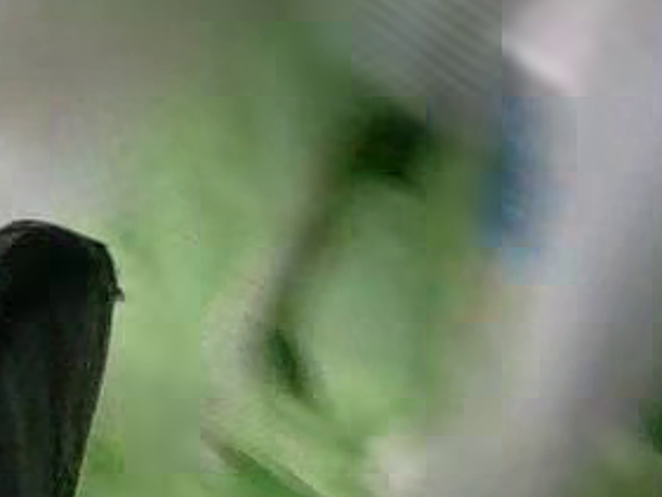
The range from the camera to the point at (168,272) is 221 millimetres.
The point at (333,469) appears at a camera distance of 255 millimetres.
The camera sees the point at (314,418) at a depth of 249 millimetres.
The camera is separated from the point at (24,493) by 80 millimetres.
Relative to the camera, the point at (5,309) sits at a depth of 76 millimetres.
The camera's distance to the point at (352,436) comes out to 251 millimetres.
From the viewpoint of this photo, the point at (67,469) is 95 millimetres away.
